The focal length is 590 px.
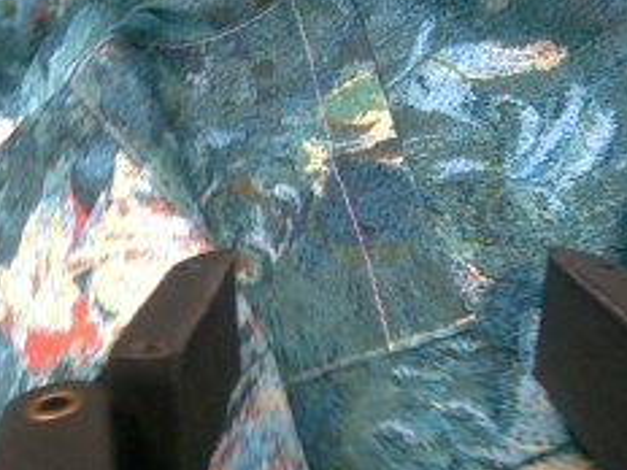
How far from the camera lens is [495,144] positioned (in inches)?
5.05

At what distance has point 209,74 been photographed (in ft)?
0.54

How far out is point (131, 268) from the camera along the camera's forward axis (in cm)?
14.3

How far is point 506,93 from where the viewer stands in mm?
133

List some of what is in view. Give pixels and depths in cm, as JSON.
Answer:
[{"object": "cloth", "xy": [377, 139], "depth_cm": 13.9}]

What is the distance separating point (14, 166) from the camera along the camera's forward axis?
0.17 meters

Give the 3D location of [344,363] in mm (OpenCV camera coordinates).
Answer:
(6, 26, 118)

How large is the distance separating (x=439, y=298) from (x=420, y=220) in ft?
0.06

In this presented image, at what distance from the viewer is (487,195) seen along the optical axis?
0.407 ft

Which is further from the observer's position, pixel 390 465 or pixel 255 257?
pixel 255 257

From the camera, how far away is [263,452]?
4.30 inches

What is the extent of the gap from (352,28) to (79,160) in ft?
0.27

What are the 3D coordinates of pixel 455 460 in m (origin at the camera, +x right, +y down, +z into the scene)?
(0.025, 0.040, 0.102)

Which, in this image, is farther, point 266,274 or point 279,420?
point 266,274

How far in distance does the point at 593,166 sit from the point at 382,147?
0.05m

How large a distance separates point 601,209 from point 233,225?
0.263 feet

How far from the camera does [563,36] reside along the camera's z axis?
134 millimetres
